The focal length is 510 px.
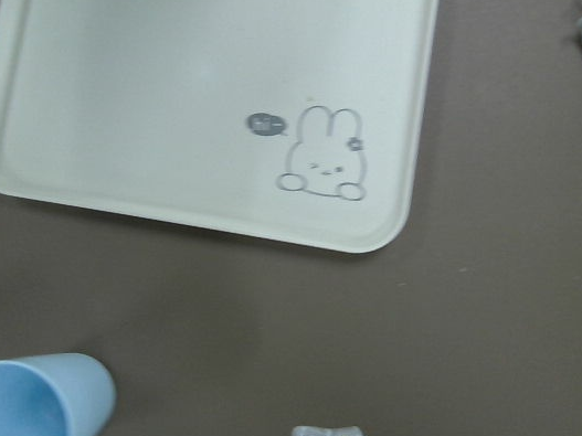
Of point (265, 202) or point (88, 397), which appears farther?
point (265, 202)

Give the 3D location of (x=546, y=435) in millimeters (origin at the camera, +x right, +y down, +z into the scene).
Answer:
(167, 143, 333)

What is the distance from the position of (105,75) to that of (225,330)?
0.667 feet

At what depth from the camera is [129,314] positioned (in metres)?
0.356

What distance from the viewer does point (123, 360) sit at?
354 millimetres

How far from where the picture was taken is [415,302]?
0.345m

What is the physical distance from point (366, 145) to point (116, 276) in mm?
198

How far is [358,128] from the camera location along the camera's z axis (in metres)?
0.358

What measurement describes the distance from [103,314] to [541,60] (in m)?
0.353

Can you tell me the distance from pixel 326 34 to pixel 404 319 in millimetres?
207

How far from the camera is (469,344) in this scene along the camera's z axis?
341 mm

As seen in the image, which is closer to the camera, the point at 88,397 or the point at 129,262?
the point at 88,397

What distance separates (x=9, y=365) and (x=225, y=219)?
157 mm

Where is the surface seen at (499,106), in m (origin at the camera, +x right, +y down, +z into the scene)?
(0.144, -0.077, 0.354)

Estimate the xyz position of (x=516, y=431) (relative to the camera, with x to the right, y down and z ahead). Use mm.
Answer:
(148, 140, 334)

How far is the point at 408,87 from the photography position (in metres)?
0.358

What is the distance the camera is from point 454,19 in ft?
1.184

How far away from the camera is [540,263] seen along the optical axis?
343mm

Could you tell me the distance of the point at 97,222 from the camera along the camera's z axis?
0.363 m

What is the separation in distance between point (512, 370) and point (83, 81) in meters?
0.361

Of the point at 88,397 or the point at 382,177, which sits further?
the point at 382,177
